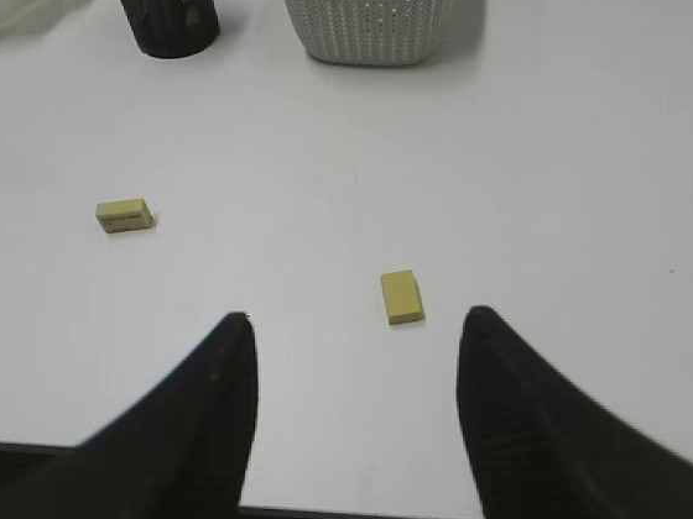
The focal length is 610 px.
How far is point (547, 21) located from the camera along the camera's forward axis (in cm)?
53.6

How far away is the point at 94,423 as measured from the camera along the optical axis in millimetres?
356

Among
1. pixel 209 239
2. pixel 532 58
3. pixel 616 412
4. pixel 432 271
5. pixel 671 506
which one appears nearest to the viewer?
pixel 671 506

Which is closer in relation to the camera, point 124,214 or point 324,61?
point 124,214

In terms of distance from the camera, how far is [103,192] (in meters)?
0.458

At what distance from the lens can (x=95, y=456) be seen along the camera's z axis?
7.4cm

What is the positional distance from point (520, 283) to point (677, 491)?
1.077ft

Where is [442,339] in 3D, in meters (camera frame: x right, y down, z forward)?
(0.058, 0.048, 0.366)

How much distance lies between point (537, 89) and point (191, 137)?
0.282 m

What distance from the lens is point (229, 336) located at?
105mm

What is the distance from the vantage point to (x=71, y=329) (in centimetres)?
39.2

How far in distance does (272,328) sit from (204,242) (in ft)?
0.284

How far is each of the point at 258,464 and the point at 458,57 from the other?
36.8cm

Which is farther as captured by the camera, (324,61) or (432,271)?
(324,61)

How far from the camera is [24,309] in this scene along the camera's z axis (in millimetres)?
404

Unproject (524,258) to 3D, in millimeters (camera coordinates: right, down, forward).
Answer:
(116, 0, 394)

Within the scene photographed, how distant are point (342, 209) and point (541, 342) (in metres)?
0.162

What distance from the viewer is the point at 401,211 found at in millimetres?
425

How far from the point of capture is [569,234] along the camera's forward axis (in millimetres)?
402

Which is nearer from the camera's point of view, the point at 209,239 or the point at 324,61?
the point at 209,239

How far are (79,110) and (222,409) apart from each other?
0.488 metres

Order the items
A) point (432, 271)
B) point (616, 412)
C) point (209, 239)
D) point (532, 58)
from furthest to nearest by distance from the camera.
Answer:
1. point (532, 58)
2. point (209, 239)
3. point (432, 271)
4. point (616, 412)

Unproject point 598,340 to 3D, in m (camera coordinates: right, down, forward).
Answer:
(0.148, 0.048, 0.357)
